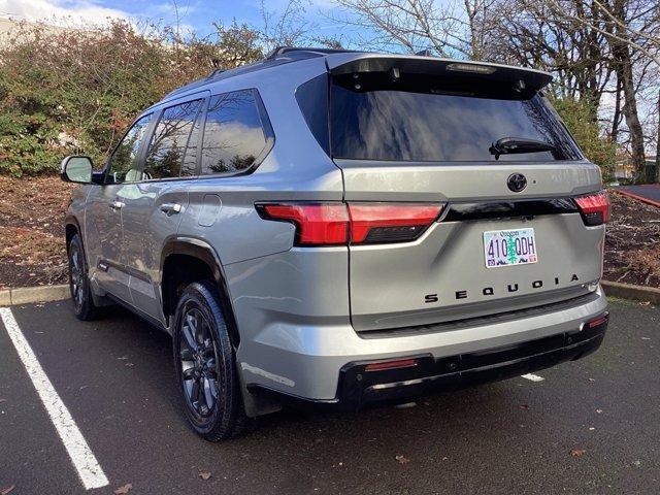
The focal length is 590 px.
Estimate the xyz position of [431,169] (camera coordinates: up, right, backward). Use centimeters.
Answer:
(32, 42, -247)

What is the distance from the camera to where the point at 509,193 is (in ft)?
8.68

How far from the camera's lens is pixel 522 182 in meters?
2.68

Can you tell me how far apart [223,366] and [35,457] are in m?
1.15

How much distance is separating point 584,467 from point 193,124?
2.85 m

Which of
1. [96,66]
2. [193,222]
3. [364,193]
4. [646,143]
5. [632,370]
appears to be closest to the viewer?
[364,193]

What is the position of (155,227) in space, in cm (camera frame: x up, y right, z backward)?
(12, -106, -360)

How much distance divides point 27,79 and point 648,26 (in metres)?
14.4

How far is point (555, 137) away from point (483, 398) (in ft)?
5.54

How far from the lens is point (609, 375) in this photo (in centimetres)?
414

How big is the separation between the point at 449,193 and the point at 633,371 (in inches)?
103

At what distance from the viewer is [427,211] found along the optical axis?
244 cm

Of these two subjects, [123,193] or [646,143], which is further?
[646,143]

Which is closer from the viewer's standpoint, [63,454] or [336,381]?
[336,381]

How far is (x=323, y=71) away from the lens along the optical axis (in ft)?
8.73

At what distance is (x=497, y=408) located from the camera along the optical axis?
3627 millimetres

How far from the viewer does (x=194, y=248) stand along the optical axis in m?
3.07

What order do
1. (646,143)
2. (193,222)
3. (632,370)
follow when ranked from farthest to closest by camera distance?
(646,143) > (632,370) > (193,222)

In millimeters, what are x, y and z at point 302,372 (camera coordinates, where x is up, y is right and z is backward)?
(-508, -111, -2410)

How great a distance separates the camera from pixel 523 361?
2746 millimetres

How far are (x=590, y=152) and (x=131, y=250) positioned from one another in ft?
38.2

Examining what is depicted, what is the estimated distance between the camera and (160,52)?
46.2ft

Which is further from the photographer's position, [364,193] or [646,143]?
[646,143]
